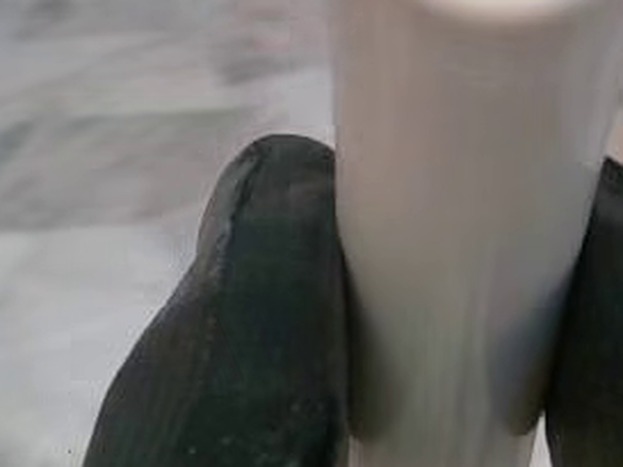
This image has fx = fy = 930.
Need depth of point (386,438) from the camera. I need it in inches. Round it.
3
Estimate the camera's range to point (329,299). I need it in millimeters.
73
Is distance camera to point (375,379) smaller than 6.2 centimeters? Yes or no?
no
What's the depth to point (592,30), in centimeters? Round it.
6
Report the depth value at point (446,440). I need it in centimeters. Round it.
9
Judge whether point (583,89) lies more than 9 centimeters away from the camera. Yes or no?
no
